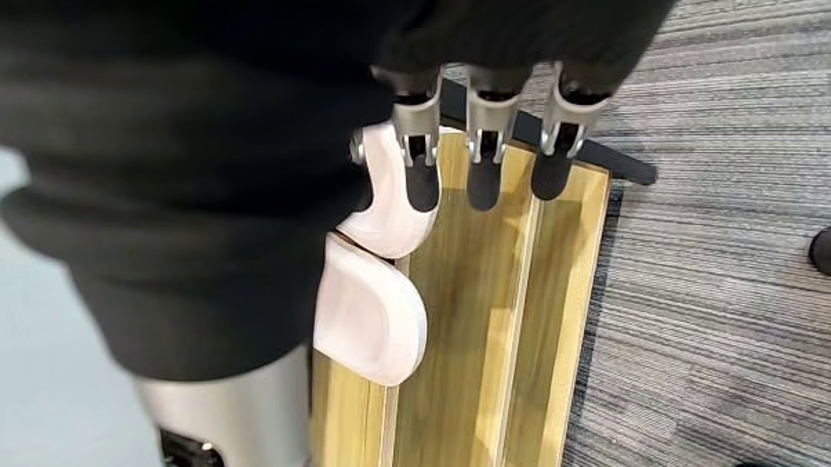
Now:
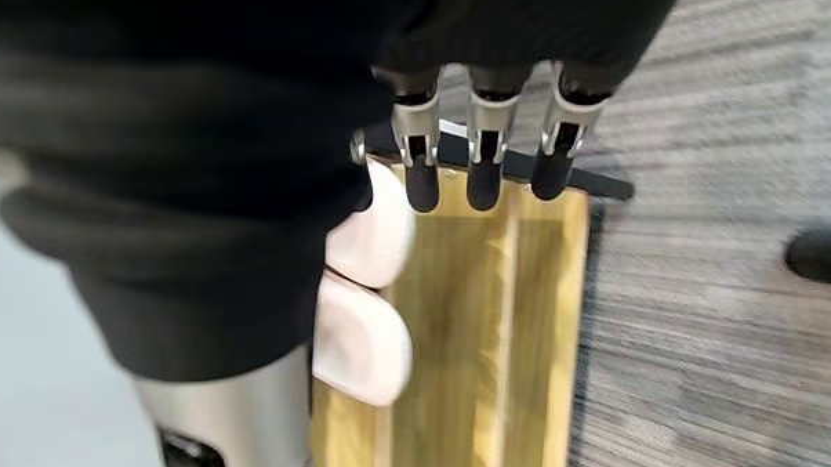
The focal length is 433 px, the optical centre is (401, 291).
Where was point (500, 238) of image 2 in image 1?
[518, 216]
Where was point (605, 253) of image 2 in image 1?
[620, 239]
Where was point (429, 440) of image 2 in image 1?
[431, 419]
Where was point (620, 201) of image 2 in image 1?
[641, 185]
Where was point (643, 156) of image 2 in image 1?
[670, 139]
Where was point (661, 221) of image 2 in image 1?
[682, 208]
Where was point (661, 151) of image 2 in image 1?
[689, 135]
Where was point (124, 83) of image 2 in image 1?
on the gripper
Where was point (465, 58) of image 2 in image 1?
on the gripper
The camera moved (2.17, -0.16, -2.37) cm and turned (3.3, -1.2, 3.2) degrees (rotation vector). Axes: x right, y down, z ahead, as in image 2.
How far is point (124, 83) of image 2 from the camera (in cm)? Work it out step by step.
Same point in image 1: it moves with the camera, so can't triangulate
Depth ≈ 4.2 cm
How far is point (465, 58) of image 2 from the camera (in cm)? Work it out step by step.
Same point in image 1: it moves with the camera, so can't triangulate
Depth ≈ 7.2 cm
